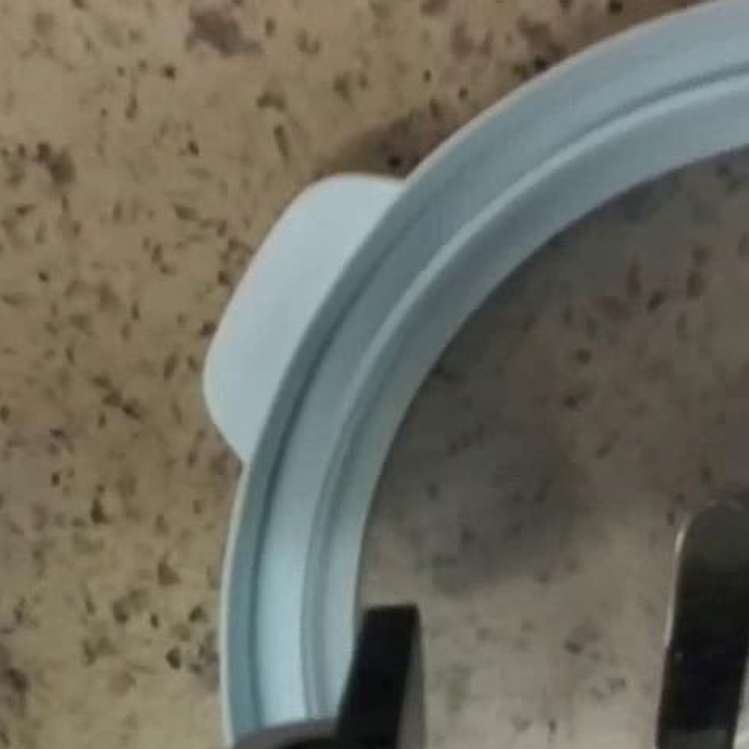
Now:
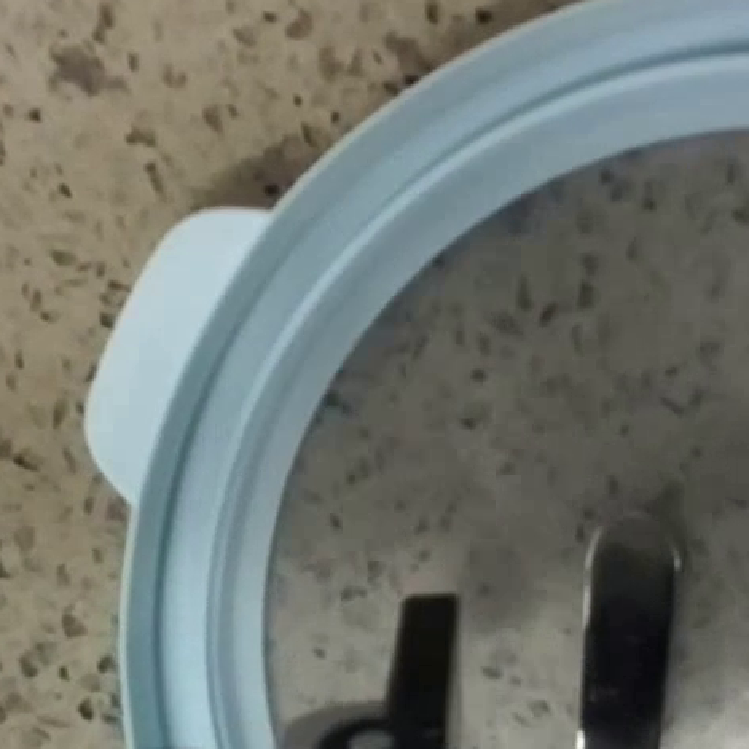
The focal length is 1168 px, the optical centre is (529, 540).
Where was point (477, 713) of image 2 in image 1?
[557, 684]
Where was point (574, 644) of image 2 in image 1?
[658, 625]
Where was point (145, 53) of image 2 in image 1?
[282, 19]
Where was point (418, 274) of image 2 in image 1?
[532, 255]
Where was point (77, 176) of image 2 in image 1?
[206, 134]
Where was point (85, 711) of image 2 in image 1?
[172, 659]
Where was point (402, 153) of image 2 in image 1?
[531, 136]
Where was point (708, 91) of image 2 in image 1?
out of view
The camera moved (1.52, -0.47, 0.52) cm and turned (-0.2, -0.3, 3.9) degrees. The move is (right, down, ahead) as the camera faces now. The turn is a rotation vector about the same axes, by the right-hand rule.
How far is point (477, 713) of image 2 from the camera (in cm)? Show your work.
Same point in image 1: (557, 684)
Lens distortion: small
Without the rotation = (557, 684) rotated by (0.2, 0.3, -3.9) degrees = (573, 677)
Shift in x = 573 − 477 = 96 px
Pixels from centre = 573 − 529 = 44 px
Depth = (focal length × move right − pixels from centre × move ahead) / shift = (1168 × 1.52 − 44 × 0.52) / 96 = (1775.36 − 22.88) / 96 = 1752.48 / 96 = 18.3 cm
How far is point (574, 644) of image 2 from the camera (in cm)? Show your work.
Same point in image 1: (658, 625)
Lens distortion: small
Without the rotation = (658, 625) rotated by (0.2, 0.3, -3.9) degrees = (670, 612)
Shift in x = 670 − 574 = 96 px
Pixels from centre = 670 − 529 = 141 px
Depth = (focal length × move right − pixels from centre × move ahead) / shift = (1168 × 1.52 − 141 × 0.52) / 96 = (1775.36 − 73.32) / 96 = 1702.04 / 96 = 17.7 cm
